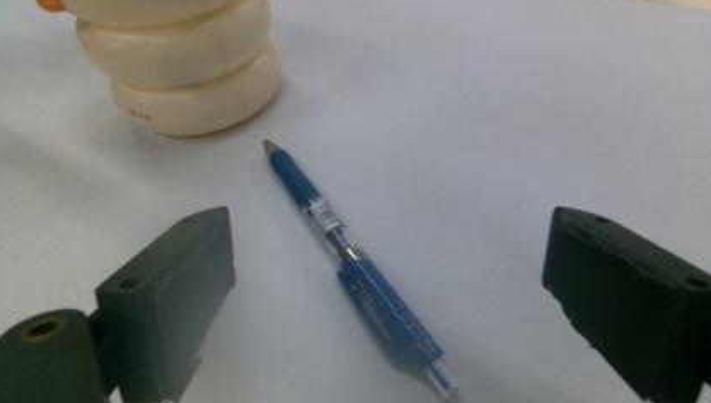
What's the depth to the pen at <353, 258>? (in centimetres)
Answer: Depth: 15 cm.
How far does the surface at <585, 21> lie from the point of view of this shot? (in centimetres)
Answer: The depth is 29 cm.
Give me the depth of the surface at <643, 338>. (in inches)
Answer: Its depth is about 3 in.
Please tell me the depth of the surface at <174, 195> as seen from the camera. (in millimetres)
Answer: Around 188 mm.
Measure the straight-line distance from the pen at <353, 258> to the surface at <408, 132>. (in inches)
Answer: My estimate is 4 in.
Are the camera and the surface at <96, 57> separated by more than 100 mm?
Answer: Yes
